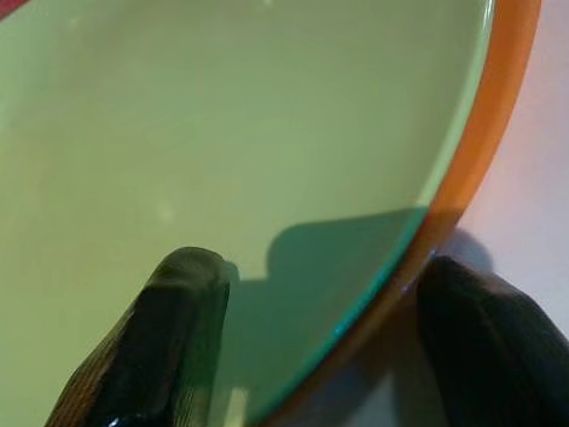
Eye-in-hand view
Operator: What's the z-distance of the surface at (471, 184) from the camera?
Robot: 10.5 cm
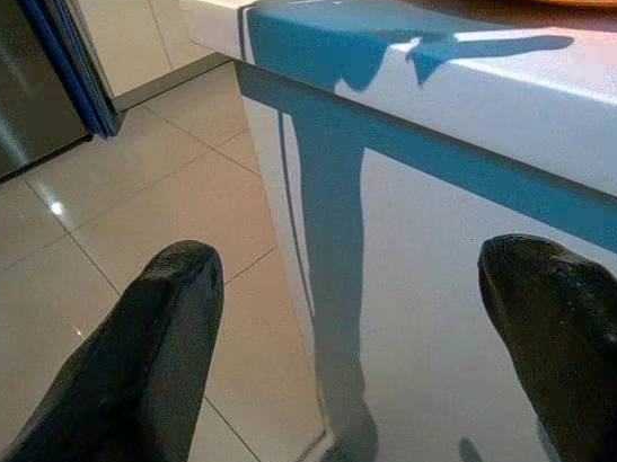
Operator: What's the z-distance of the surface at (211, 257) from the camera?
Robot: 9.5 cm
